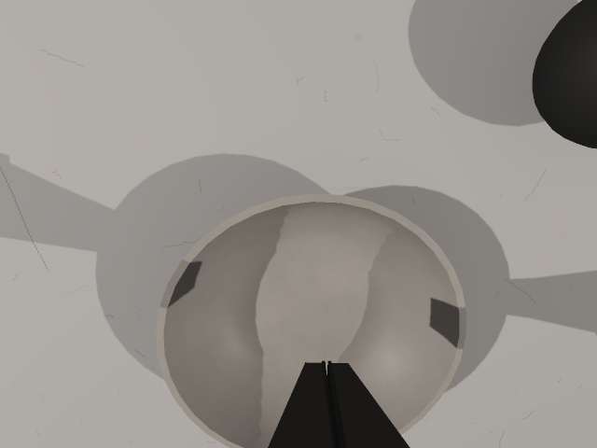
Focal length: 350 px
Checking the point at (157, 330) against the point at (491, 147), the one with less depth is the point at (157, 330).
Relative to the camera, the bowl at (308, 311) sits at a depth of 178 mm.
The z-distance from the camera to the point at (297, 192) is 164 mm.
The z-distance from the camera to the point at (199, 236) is 167 mm.
